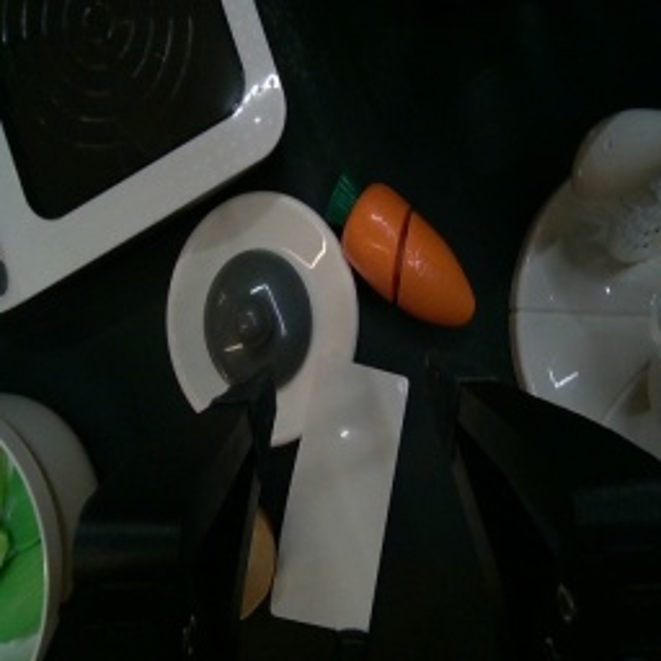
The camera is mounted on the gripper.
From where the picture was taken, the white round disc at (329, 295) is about 8.4 in away.
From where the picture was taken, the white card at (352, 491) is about 8.5 in away.
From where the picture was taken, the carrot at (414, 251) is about 7.8 in away.
